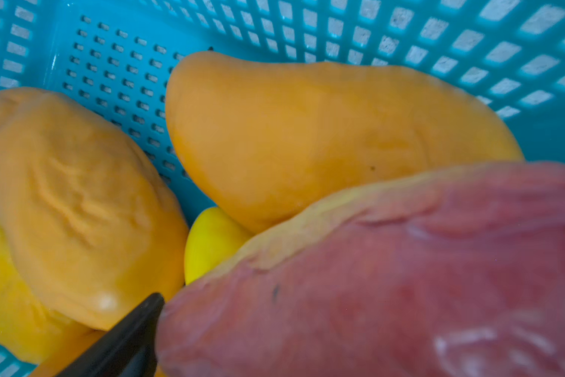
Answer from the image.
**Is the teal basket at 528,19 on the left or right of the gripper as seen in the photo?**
right

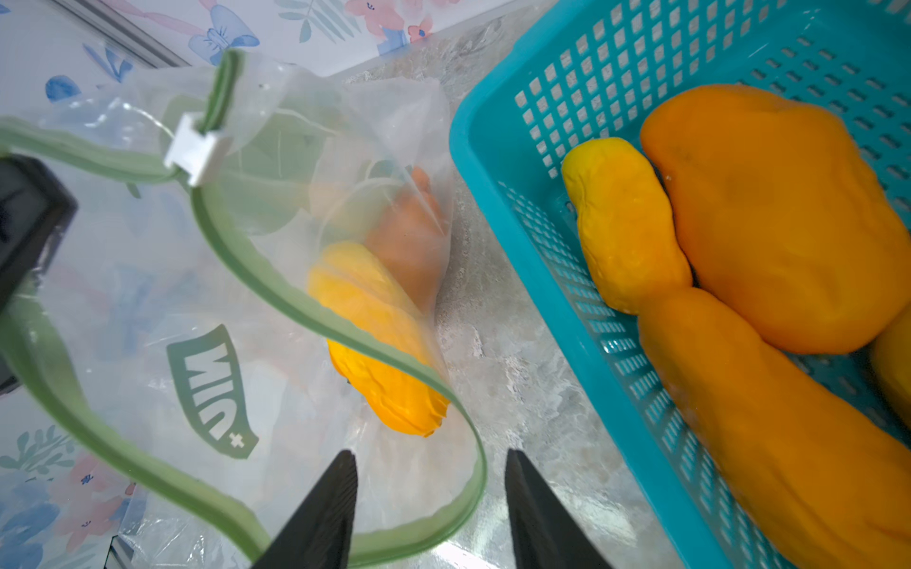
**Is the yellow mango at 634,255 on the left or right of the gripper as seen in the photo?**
right

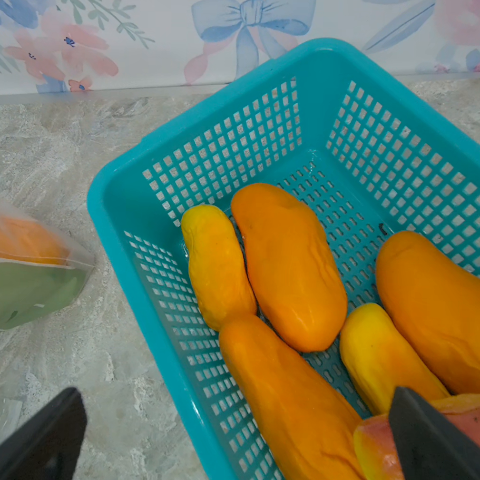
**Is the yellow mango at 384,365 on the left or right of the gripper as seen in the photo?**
right

